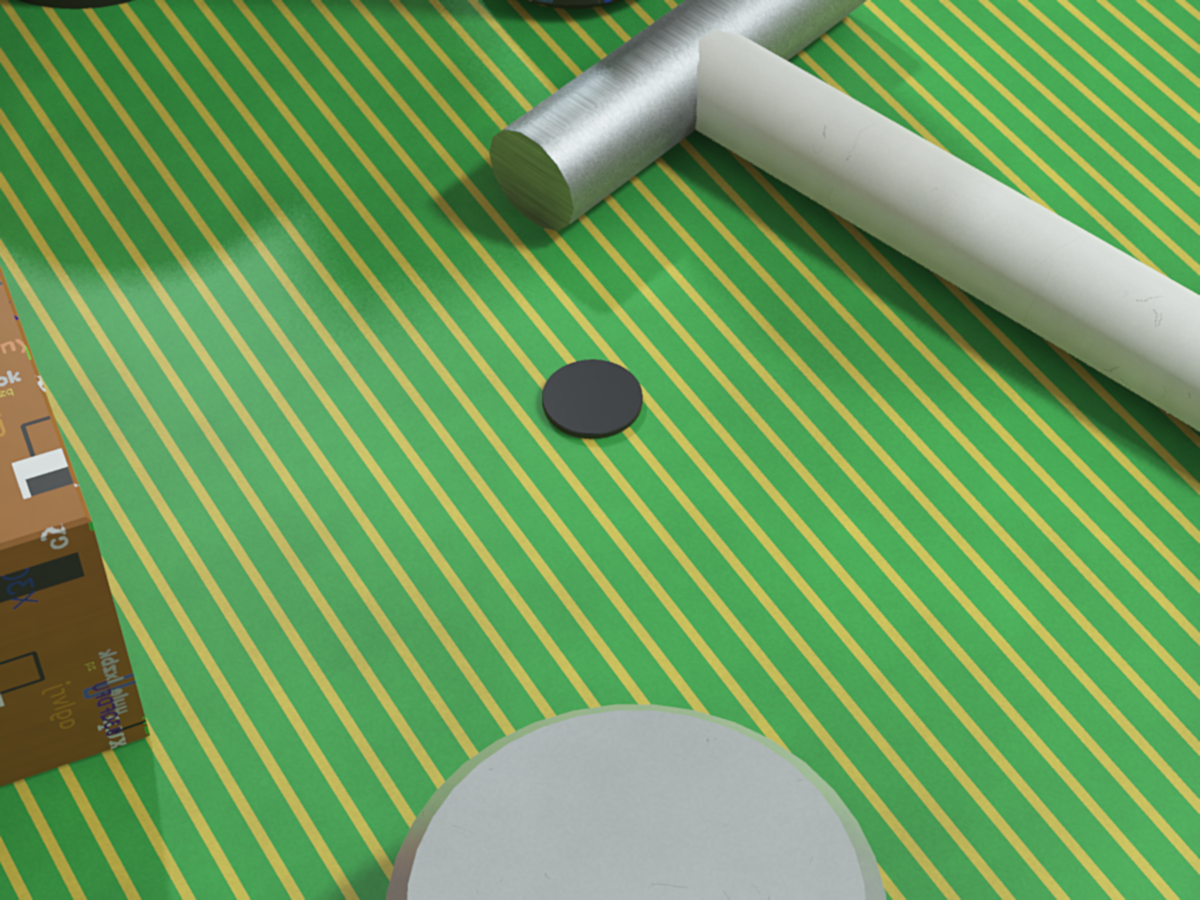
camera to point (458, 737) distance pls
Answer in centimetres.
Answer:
Somewhere near 45.3 centimeters.
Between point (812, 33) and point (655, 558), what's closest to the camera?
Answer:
Point (655, 558) is the nearer one.
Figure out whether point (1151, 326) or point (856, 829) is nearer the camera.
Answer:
Point (856, 829) is closer.
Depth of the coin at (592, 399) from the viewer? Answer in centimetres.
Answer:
50.8 centimeters.
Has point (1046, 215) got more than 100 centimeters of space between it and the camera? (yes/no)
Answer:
no
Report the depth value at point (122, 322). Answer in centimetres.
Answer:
Around 52.6 centimeters.
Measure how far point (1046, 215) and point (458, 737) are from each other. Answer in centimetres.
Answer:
Somewhere around 17.5 centimeters.
